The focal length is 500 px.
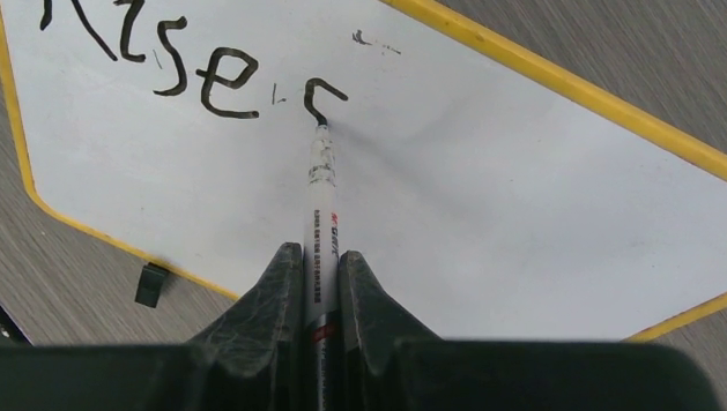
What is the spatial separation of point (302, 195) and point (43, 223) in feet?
0.627

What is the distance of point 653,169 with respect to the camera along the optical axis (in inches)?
6.37

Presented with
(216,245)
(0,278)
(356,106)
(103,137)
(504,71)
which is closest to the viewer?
(504,71)

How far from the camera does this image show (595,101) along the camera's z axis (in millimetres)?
149

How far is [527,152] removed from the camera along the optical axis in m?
0.169

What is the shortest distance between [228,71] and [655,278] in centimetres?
17.8

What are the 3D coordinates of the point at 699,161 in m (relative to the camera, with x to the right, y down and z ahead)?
(0.101, -0.014, 0.156)

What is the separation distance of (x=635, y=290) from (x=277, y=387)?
178mm

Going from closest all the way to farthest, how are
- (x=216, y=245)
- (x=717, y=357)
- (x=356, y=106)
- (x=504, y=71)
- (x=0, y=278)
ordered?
(x=504, y=71) < (x=356, y=106) < (x=216, y=245) < (x=0, y=278) < (x=717, y=357)

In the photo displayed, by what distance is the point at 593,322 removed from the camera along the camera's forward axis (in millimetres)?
226

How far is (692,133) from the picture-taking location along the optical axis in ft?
1.187

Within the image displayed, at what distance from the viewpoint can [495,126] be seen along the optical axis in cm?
16.4

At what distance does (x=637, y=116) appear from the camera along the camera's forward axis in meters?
0.150

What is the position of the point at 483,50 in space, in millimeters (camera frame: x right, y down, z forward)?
(34, -45, 146)

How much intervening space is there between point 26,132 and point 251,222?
11.4 centimetres

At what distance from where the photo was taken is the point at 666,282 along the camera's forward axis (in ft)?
0.647

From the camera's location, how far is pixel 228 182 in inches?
8.51

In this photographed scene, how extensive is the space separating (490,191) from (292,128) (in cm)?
7.6

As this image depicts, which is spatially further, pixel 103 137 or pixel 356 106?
pixel 103 137

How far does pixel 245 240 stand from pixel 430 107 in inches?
4.92

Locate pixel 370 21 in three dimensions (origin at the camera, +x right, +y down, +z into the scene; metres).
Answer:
(0.002, -0.054, 0.147)

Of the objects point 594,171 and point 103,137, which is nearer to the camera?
point 594,171
